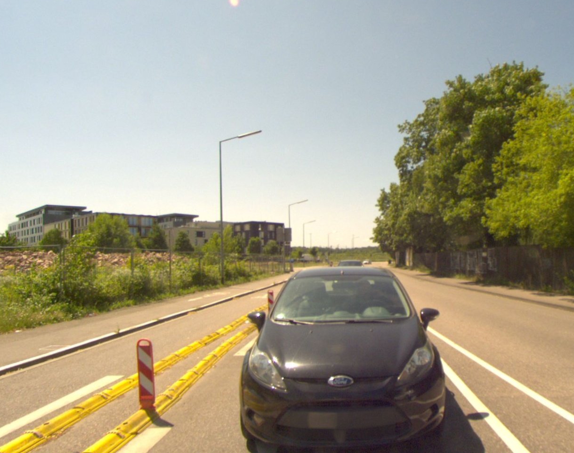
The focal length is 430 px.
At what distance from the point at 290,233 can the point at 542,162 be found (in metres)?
34.4

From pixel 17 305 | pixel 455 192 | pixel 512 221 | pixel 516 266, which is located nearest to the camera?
pixel 17 305

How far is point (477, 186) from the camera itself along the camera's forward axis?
2279 cm

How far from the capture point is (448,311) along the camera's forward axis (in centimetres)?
1271

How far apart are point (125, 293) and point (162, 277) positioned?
11.2ft

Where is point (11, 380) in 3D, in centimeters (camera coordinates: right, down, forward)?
(-393, 228, 680)

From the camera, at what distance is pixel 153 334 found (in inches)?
417

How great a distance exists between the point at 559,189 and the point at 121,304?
50.1 ft

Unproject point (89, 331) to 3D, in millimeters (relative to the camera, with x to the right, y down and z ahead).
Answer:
(-4528, 2530, 10822)

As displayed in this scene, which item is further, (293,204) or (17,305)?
(293,204)

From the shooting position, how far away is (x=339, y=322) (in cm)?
572

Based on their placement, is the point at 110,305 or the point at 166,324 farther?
the point at 110,305

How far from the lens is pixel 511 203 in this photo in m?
16.8

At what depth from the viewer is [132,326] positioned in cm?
1158

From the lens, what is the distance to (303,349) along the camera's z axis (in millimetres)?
3512

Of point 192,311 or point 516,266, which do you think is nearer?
point 192,311

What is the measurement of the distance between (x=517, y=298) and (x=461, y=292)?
14.0 feet

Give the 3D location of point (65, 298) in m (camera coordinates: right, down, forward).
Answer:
(-6.04, 2.09, 13.03)

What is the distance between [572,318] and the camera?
427 inches

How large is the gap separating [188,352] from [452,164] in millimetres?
20821

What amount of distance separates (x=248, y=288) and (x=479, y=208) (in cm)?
1349

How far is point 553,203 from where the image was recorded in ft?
41.0

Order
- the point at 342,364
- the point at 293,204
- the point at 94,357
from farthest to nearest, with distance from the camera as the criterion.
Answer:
the point at 293,204 > the point at 94,357 > the point at 342,364
